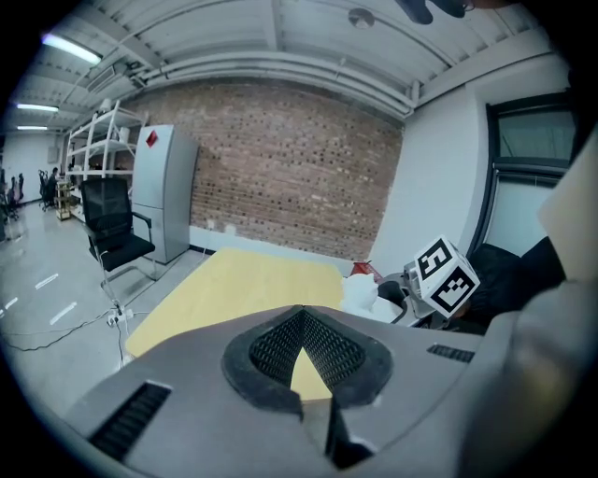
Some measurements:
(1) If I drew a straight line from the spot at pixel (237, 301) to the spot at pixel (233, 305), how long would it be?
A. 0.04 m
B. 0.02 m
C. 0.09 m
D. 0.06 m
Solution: B.
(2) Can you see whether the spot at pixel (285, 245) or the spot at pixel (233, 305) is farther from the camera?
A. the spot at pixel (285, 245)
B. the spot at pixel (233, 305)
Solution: A.
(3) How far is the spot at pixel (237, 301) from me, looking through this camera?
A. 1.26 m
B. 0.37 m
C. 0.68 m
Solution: B.
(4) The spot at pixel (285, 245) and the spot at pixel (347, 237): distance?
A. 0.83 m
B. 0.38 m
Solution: A.
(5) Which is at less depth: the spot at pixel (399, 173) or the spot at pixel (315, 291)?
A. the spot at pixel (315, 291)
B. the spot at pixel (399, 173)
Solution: A.
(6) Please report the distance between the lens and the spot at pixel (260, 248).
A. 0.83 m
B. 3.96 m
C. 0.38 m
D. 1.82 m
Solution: D.
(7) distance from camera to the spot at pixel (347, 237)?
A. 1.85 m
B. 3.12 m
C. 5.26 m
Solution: A.
